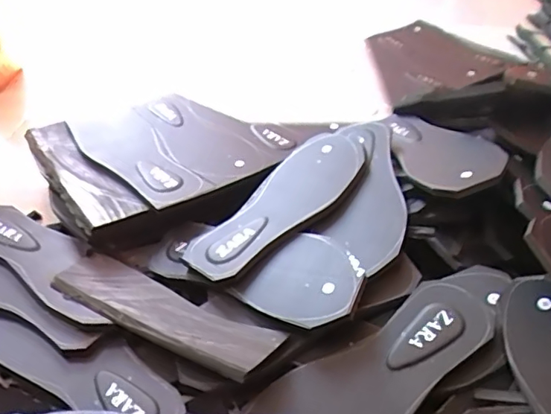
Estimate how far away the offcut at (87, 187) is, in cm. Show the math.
Endpoints: (31, 129), (116, 222)
Real span ≈ 16.1 cm
Apparent span = √((116 - 31)² + (222 - 129)²) = 126 px
Focal length ≈ 530 px
Depth = focal length × real span / apparent span = 530 × 16.1 / 126 = 67.7 cm
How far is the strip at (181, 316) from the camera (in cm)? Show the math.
Endpoints: (62, 270), (264, 360)
Real span ≈ 22.2 cm
Apparent span = √((264 - 62)² + (360 - 270)²) = 221 px
Depth = focal length × real span / apparent span = 530 × 22.2 / 221 = 53.2 cm
